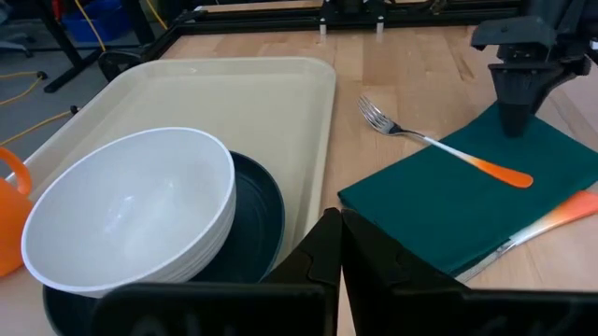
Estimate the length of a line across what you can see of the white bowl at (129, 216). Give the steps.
Real size: about 14.0 cm
Edge pixels: (23, 238), (234, 186)
Size in the image = sqrt((234 - 23)^2 + (238 - 186)^2) = 217 px
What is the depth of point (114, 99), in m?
0.44
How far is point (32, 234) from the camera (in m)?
0.20
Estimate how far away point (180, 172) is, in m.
0.28
